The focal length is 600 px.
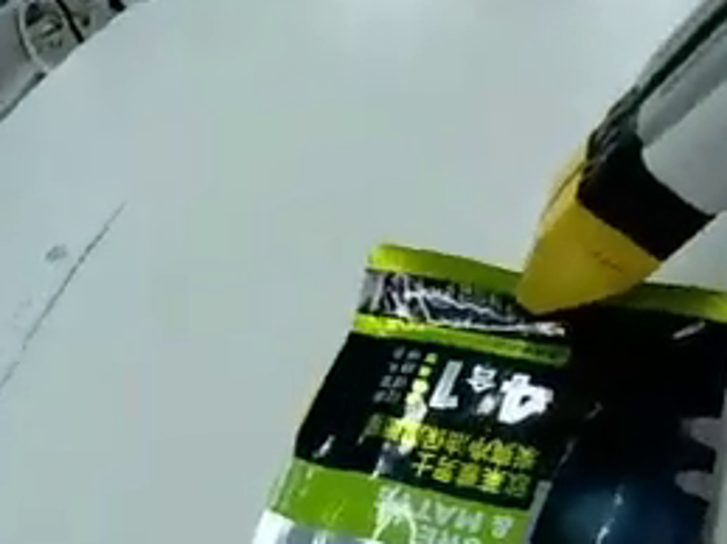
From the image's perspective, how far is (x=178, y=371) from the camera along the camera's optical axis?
0.766 feet

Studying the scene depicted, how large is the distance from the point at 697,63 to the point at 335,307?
15.5 cm

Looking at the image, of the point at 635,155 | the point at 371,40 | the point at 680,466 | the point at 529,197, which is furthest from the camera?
the point at 371,40

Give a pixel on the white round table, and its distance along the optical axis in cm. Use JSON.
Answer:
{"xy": [181, 155], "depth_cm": 36.3}

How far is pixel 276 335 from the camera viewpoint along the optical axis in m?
0.224

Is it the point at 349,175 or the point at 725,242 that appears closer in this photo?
the point at 725,242

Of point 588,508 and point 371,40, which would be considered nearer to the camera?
point 588,508

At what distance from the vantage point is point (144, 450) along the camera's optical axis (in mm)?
215

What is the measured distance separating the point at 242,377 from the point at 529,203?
0.126 meters

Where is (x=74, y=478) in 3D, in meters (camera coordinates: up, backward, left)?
(-0.073, -0.223, 0.129)

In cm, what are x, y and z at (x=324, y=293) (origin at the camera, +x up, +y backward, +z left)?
(-0.8, -22.9, 1.5)

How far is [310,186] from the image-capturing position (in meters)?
0.282

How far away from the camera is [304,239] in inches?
10.07

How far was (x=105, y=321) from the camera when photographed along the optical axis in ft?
0.918

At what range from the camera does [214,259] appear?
0.272m

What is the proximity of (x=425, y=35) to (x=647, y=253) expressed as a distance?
289mm

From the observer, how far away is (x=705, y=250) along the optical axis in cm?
18.4

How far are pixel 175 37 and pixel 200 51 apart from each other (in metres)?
0.110
